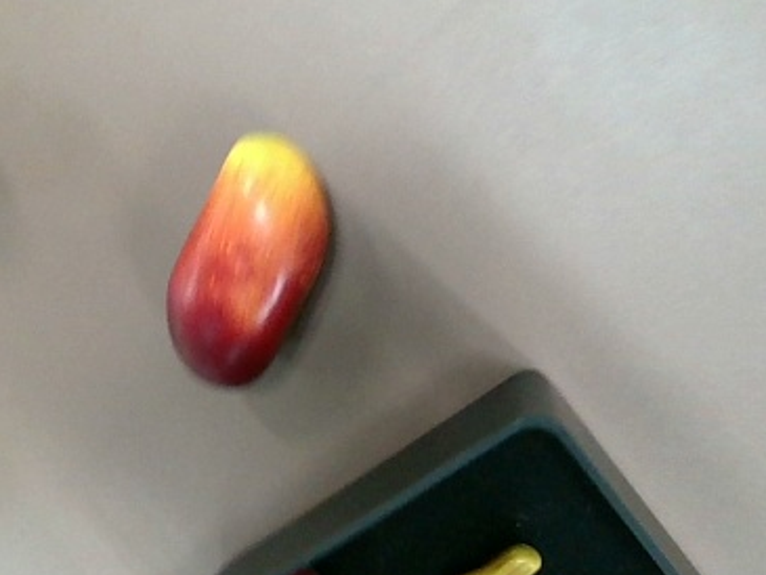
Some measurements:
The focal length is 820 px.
<question>Can you see an oblong red-and-yellow fruit? Answer yes or no.</question>
<answer>yes</answer>
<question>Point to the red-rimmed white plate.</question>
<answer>I'd need a view that shows the red-rimmed white plate, and this one doesn't.</answer>
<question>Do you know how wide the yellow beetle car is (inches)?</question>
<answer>The camera can't see the yellow beetle car from here.</answer>
